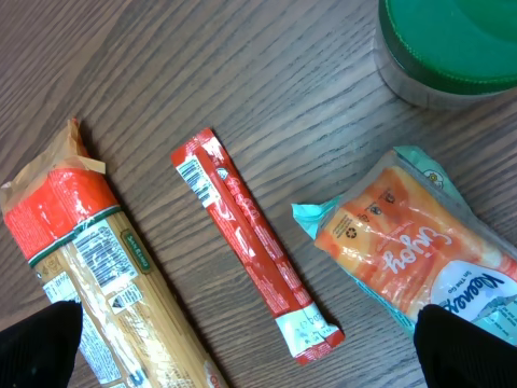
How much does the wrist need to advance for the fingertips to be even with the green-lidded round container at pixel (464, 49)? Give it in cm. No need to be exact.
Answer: 4
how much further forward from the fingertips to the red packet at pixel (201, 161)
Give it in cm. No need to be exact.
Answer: 14
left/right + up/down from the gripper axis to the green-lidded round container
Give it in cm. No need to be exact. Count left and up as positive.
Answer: (-7, +7)
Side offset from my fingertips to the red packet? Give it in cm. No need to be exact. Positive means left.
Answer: +3
